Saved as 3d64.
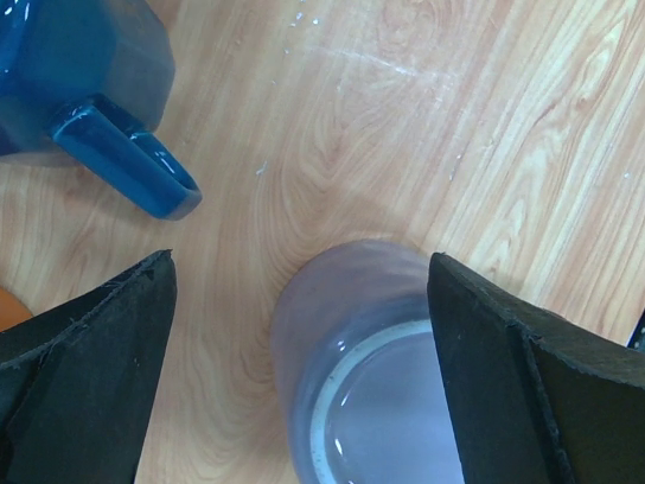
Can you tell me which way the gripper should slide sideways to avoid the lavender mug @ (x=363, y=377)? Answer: Left
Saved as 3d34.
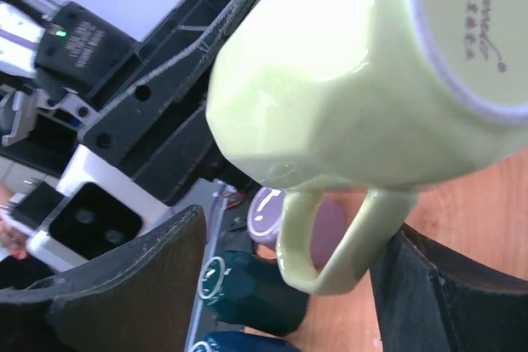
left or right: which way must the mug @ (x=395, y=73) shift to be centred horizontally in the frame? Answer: Left
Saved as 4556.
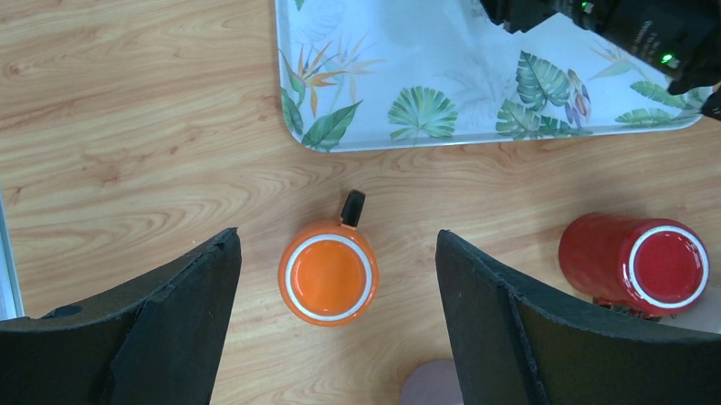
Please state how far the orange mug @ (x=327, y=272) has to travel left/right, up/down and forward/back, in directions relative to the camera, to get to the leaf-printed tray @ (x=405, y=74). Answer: 0.078 m to the right, then 0.186 m up, then 0.088 m forward
